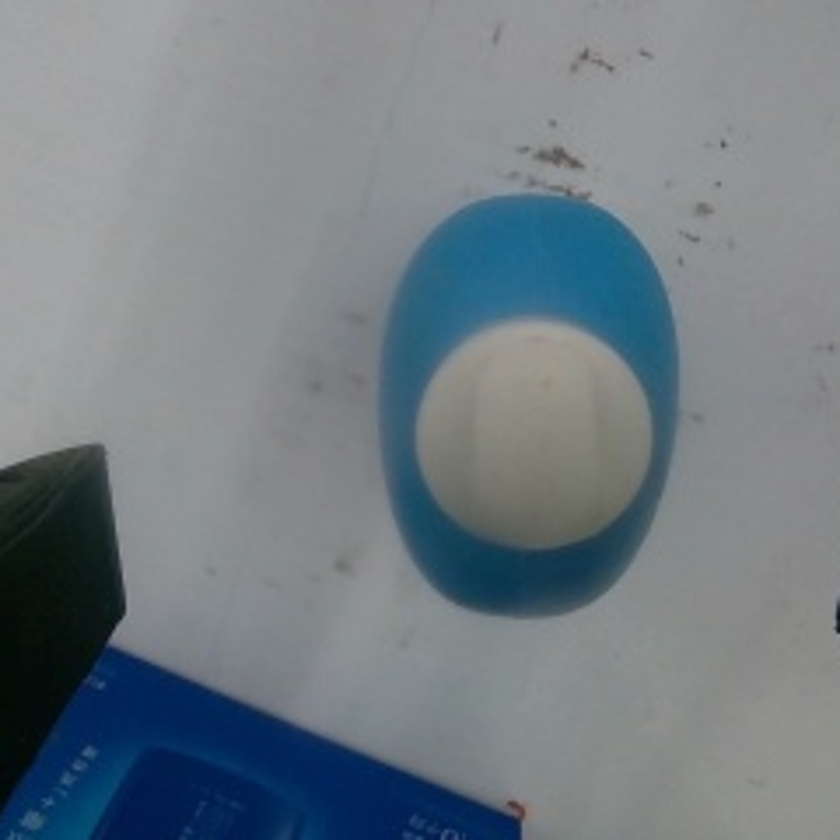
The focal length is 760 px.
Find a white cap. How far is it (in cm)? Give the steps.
Position in the image: (537, 435)
Endpoints: (451, 353), (614, 516)
Span in the image = sqrt((614 - 451)**2 + (516 - 353)**2) = 231 px
Physical span ~ 3.2 cm
Distance from the camera = focal length * physical span / span in the image = 760 * 3.2 / 231 = 10.5 cm
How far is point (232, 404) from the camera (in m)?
0.31
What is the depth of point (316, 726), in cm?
33.7
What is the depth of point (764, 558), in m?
0.30
